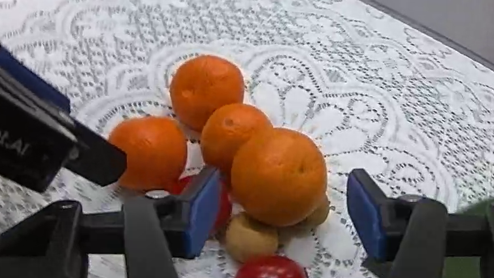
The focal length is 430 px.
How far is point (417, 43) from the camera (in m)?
0.450
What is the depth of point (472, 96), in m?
0.397
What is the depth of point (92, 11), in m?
0.329
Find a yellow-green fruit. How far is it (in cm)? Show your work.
Position in the image: (248, 239)
Edge pixels: (225, 230), (274, 253)
Size in the image = √((274 - 225)² + (253 - 230)²) = 54 px
Physical size ≈ 2.6 cm
Depth = focal length × physical size / size in the image = 430 × 2.6 / 54 = 20.7 cm
